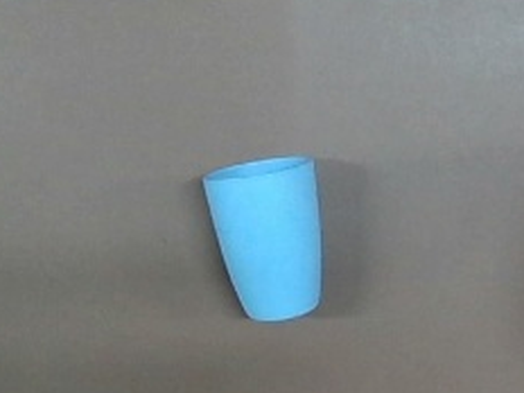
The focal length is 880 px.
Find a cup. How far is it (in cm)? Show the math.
Position in the image: (265, 242)
Edge pixels: (219, 252), (325, 229)
Apparent size = √((325 − 219)² + (252 − 229)²) = 108 px
True size ≈ 7.6 cm
Depth = focal length × true size / apparent size = 880 × 7.6 / 108 = 61.9 cm
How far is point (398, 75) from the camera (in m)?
0.642
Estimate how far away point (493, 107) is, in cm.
64.6
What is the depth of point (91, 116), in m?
0.643
